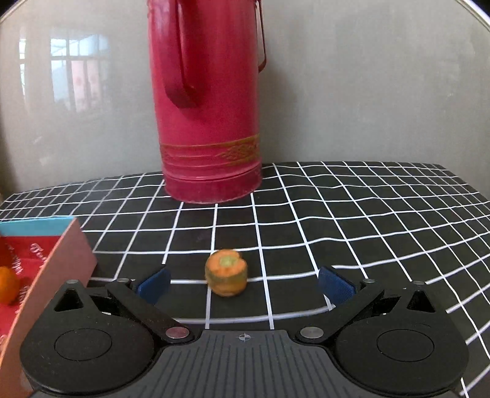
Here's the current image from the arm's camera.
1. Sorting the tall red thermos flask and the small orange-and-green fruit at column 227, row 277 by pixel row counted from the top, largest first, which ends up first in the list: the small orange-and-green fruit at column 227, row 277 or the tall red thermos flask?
The small orange-and-green fruit.
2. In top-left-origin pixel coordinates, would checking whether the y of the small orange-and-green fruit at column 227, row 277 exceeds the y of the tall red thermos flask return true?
Yes.
